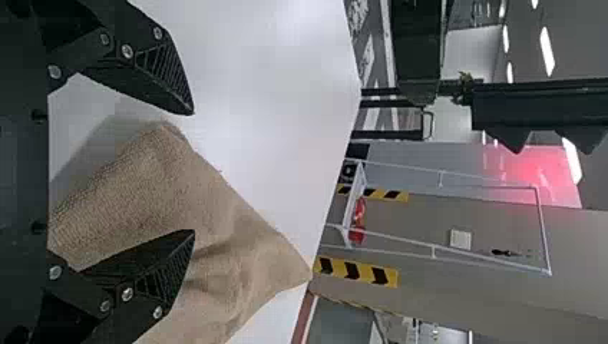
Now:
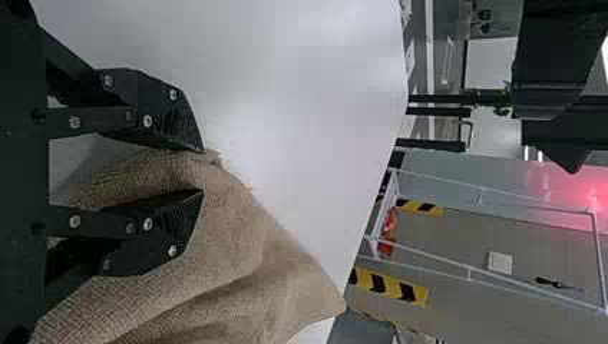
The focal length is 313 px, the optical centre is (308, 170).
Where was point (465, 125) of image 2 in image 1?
[426, 115]
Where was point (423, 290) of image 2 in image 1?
[394, 272]
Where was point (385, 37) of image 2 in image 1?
[333, 39]
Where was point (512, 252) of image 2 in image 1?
[471, 229]
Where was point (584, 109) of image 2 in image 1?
[522, 95]
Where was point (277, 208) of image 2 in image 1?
[245, 191]
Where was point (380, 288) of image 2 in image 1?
[354, 275]
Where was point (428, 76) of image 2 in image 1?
[388, 69]
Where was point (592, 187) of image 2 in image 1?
[539, 165]
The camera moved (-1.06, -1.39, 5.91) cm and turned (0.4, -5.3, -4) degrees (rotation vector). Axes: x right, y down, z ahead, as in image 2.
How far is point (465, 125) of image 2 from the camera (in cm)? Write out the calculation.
Same point in image 1: (426, 115)
Lens distortion: small
Corrected for the turn = (426, 115) rotated by (-0.4, 5.3, 4) degrees = (464, 125)
Disparity in x = 464 - 465 = -1 px, too small to triangulate
Estimated depth ~ 887.6 cm
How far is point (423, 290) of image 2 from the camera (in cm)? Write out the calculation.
Same point in image 1: (394, 272)
Lens distortion: small
Corrected for the turn = (394, 272) rotated by (-0.4, 5.3, 4) degrees = (419, 284)
Disparity in y = 284 - 290 = -6 px, too small to triangulate
Estimated depth ~ 189.0 cm
